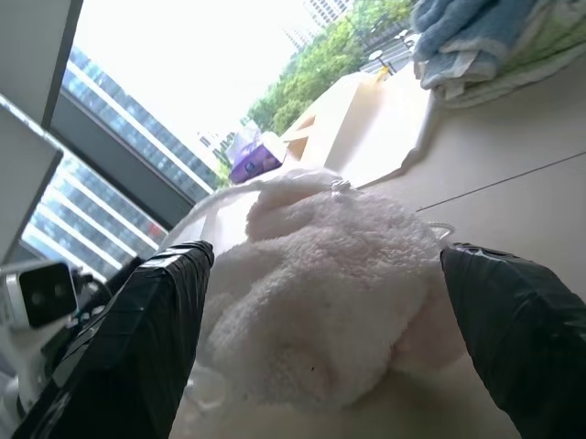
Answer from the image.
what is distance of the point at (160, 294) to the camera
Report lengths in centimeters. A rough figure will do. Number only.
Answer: 7
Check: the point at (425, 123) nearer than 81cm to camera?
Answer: Yes
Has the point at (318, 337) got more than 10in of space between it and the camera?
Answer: No
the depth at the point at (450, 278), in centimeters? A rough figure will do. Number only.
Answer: 10
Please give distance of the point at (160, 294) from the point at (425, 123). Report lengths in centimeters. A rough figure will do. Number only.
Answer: 37
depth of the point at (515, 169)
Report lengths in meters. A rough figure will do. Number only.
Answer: 0.24
